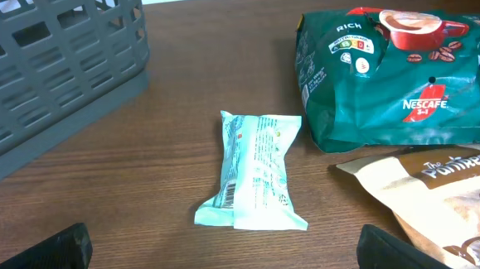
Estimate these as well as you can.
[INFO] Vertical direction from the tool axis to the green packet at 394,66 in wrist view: up
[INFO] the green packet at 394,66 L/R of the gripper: right
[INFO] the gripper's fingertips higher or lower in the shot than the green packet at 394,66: lower
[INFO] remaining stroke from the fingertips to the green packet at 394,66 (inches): 7.3
